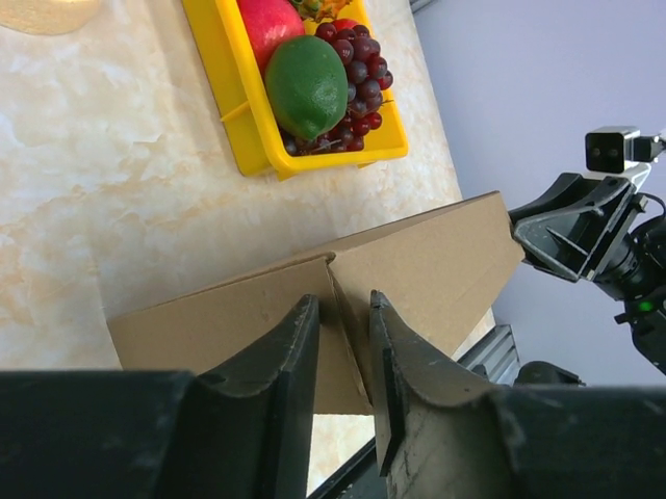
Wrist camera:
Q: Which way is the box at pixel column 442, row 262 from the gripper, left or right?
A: Right
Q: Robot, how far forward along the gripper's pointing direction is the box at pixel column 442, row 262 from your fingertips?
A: 5.3 centimetres
